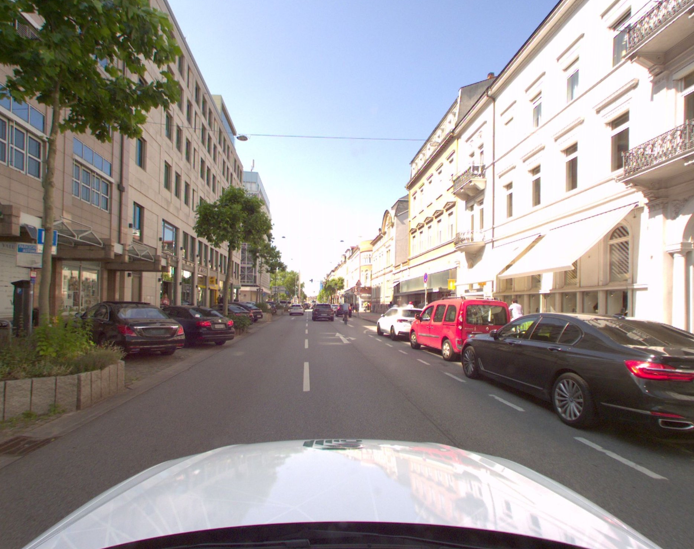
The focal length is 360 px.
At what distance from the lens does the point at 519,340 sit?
598 centimetres

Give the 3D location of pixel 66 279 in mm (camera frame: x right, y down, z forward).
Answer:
(-15194, 257, 18618)

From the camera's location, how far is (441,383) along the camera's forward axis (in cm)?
696

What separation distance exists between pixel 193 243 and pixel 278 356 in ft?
105

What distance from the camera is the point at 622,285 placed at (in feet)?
43.9

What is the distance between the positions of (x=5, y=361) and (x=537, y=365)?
7.79m

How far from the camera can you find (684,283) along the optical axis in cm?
1147

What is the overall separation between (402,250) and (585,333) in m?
44.2

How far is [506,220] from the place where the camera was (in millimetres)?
21218

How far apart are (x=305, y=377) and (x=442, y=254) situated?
83.3ft

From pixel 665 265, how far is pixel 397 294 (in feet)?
98.6

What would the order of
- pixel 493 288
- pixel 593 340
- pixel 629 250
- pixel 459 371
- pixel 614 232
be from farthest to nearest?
pixel 493 288 → pixel 614 232 → pixel 629 250 → pixel 459 371 → pixel 593 340

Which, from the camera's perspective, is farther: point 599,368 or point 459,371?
point 459,371

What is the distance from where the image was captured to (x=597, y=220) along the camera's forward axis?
1414 cm

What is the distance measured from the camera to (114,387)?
5.97 m

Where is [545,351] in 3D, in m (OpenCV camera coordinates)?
(2.86, 1.11, 5.33)

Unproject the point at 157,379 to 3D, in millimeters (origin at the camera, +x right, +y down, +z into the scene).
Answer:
(-3970, 2165, 7137)

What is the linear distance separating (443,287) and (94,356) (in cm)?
2697

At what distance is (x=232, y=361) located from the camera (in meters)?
9.26

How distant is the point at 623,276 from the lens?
14.1 meters

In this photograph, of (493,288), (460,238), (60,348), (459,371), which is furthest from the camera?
(460,238)

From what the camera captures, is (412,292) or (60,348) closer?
(60,348)
